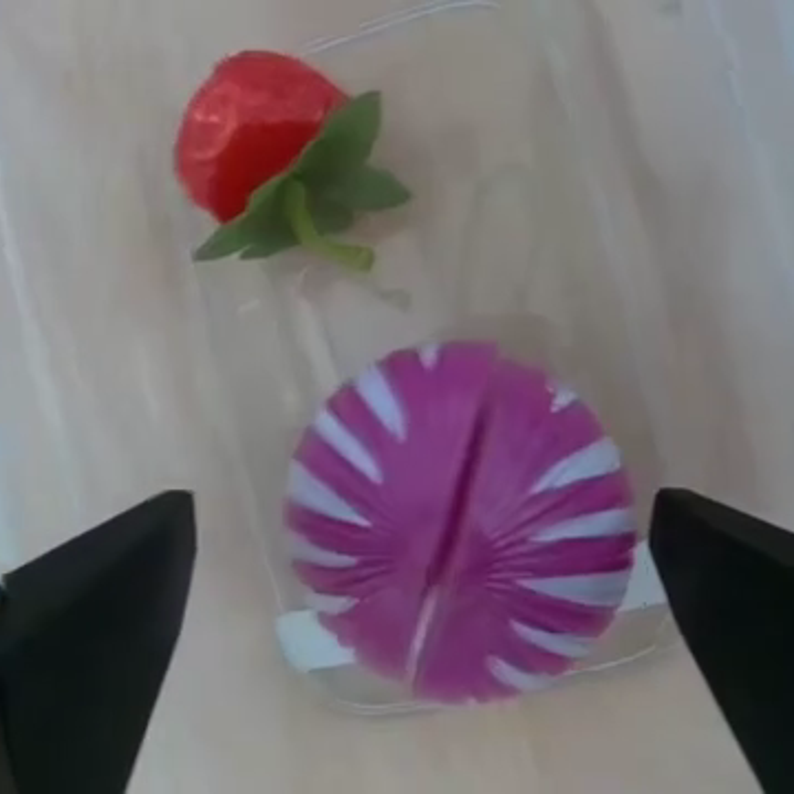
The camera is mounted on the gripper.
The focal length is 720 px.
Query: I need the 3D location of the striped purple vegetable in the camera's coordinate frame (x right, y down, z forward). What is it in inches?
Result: (0.5, 0.6, 3.8)
